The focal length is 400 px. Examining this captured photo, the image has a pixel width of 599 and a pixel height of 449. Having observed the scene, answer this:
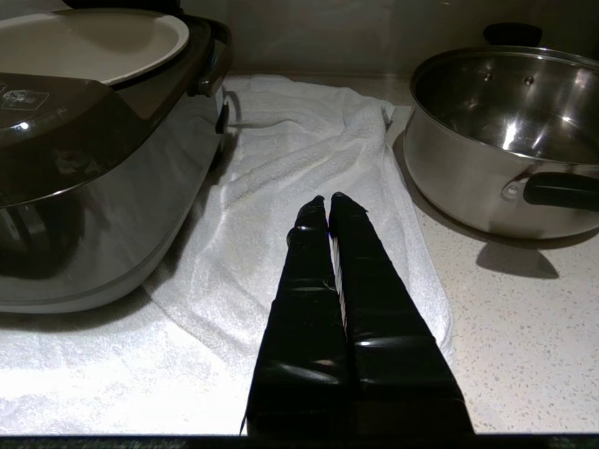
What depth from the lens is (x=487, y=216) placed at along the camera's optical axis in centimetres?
40.1

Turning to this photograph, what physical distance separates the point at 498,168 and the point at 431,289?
125 mm

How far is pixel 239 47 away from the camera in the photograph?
629mm

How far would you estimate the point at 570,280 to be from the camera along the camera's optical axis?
39.1 centimetres

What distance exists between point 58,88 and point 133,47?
0.880 feet

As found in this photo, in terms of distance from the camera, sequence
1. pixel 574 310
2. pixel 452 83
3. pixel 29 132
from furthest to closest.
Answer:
pixel 452 83 > pixel 574 310 > pixel 29 132

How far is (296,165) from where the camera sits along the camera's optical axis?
49.4 centimetres

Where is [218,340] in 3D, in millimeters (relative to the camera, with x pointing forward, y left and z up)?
(328, 68, -95)

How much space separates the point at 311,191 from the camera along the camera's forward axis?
46.5 centimetres

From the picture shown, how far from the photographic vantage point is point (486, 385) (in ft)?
1.04

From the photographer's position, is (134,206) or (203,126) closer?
(134,206)

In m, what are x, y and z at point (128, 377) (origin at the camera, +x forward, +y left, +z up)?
(0.310, 0.136, -0.120)

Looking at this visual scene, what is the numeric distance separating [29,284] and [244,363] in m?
0.17

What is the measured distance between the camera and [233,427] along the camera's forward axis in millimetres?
278

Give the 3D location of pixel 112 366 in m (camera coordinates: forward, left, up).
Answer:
(0.316, 0.150, -0.114)

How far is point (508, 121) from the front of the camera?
0.51 metres

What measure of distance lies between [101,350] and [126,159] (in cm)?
16.5

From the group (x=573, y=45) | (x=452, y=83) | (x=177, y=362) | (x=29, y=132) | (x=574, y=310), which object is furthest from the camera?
(x=573, y=45)

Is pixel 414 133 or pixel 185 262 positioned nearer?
pixel 185 262

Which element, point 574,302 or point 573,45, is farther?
point 573,45

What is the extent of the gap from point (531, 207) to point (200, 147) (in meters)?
0.32

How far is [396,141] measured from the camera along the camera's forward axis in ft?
1.75

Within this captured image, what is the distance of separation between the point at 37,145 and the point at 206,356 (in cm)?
19.4
